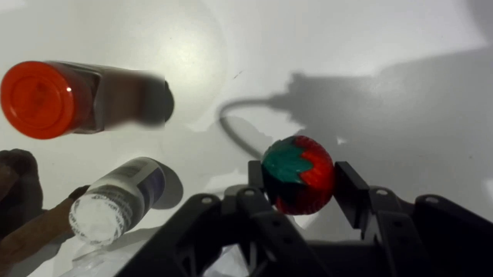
Input: What is the position of the red ball in centimeters, measured from the camera along the axes x forward, y left, z up?
Output: [15.2, -3.8, -1.3]
Input: With the camera at the origin and axes x forward, y left, z up, what are the coordinates of the white-capped bottle in centimeters?
Output: [19.9, 9.0, -4.2]
